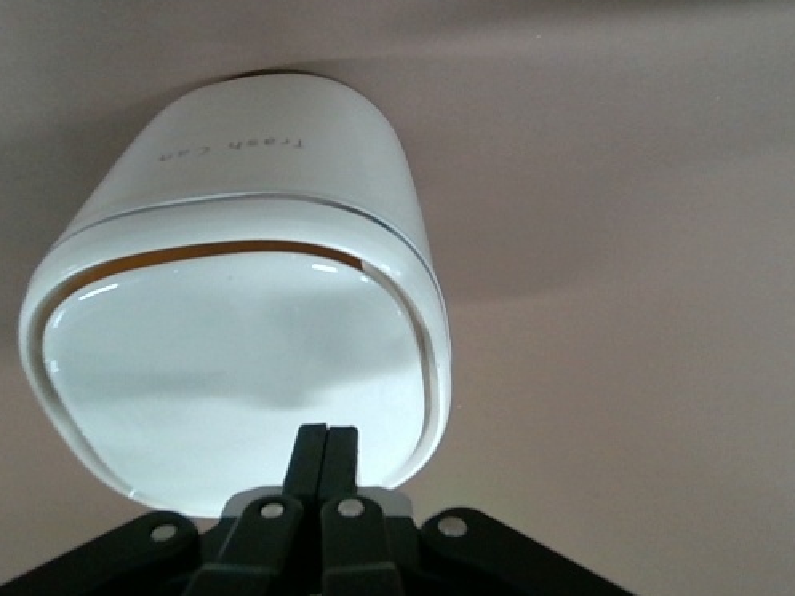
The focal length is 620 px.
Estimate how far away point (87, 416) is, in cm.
19.6
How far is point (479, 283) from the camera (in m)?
0.352
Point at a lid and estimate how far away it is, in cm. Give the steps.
Pixel: (189, 358)
Endpoints: (53, 406), (422, 342)
Apparent size = √((422 − 53)² + (406 − 342)²) = 375 px
Real size ≈ 11.8 cm
Depth = focal length × real size ÷ apparent size = 620 × 11.8 ÷ 375 = 19.5 cm
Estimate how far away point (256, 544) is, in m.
0.098
